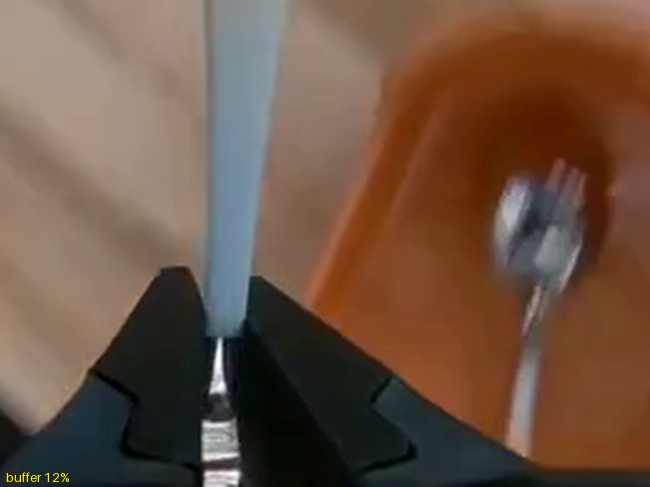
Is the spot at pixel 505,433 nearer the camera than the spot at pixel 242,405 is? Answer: no
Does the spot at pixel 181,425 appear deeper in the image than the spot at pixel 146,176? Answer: no
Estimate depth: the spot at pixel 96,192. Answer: 27.3 cm
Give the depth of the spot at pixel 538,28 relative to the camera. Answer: 24.1 cm
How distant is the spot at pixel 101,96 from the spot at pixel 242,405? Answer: 19.6 cm
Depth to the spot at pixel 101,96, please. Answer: 26.3 cm
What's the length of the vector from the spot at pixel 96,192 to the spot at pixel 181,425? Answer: 22.0 cm
